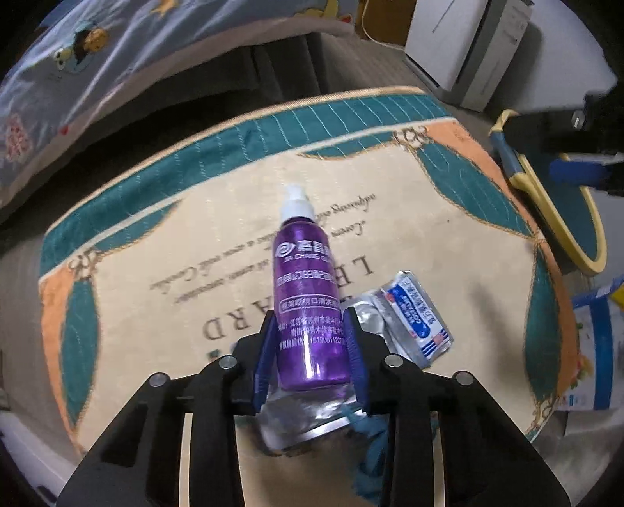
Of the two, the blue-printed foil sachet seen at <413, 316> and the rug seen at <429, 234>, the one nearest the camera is the blue-printed foil sachet.
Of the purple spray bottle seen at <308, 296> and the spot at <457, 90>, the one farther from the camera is the spot at <457, 90>.
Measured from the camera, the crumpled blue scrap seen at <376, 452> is 89 mm away.
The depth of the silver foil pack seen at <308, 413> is 109 mm.
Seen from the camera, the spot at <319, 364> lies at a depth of 95 mm.
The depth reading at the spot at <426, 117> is 207 mm.
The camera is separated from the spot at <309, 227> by 128 mm.
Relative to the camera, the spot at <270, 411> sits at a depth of 111 mm.
